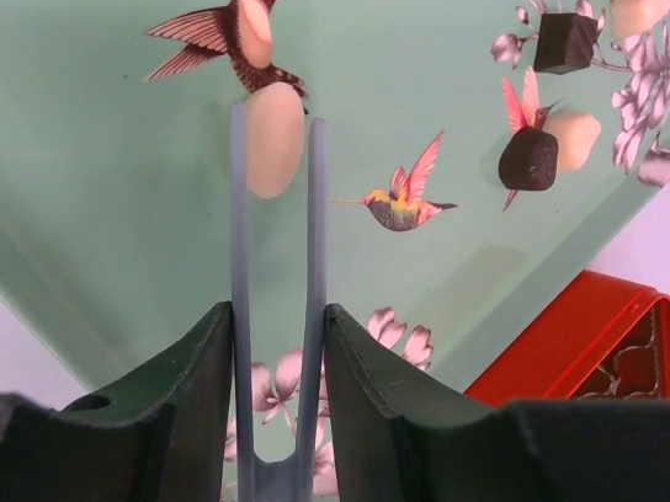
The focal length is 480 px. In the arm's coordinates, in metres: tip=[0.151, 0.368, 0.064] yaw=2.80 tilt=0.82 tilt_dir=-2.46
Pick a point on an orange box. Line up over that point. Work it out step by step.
Orange box: pixel (597, 343)
Going straight down, the gripper lands at: (224, 278)
Offset right in the picture ≈ 0.186 m
Offset up in the picture ≈ -0.051 m
Picture right, in the arm's axes = (cos(yaw), sin(yaw)) = (cos(2.80), sin(2.80)) = (-0.942, 0.335)
Picture up, in the arm's axes = (-sin(yaw), cos(yaw)) = (-0.335, -0.942)
Move = offset right × picture right + offset up × picture up = 0.186 × (-0.942, 0.335) + (-0.051) × (-0.335, -0.942) = (-0.158, 0.110) m
Target = tip + move = (0.151, 0.368) + (-0.158, 0.110) = (-0.007, 0.478) m
Distance to move = √((-0.158)² + 0.110²) = 0.193 m
Already lined up (within 0.02 m)? 0.193 ≥ 0.02, so no
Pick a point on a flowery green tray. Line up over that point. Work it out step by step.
Flowery green tray: pixel (74, 177)
Going straight down, the gripper lands at: (224, 278)
Offset right in the picture ≈ -0.050 m
Offset up in the picture ≈ 0.040 m
Picture right, in the arm's axes = (cos(yaw), sin(yaw)) = (cos(2.80), sin(2.80)) = (-0.942, 0.335)
Picture up, in the arm's axes = (-sin(yaw), cos(yaw)) = (-0.335, -0.942)
Move = offset right × picture right + offset up × picture up = -0.050 × (-0.942, 0.335) + 0.040 × (-0.335, -0.942) = (0.034, -0.054) m
Target = tip + move = (0.151, 0.368) + (0.034, -0.054) = (0.185, 0.314) m
Distance to move = √(0.034² + (-0.054)²) = 0.064 m
Already lined up (within 0.02 m)? 0.064 ≥ 0.02, so no
